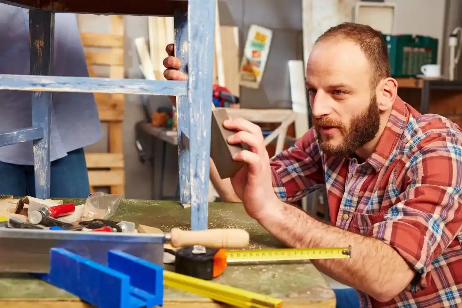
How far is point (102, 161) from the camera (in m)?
3.076
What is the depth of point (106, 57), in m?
3.209
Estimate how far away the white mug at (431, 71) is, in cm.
349.2
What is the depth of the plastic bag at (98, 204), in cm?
111.2
